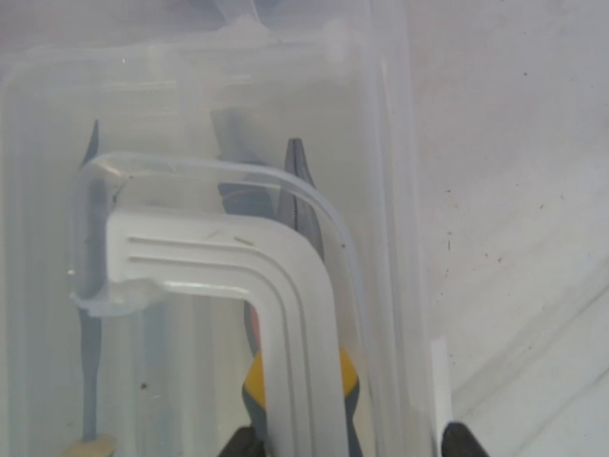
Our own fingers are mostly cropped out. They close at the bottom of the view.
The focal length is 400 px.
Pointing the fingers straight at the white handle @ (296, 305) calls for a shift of 13 mm left and 28 mm up.
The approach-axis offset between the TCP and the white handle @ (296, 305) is 15 mm.
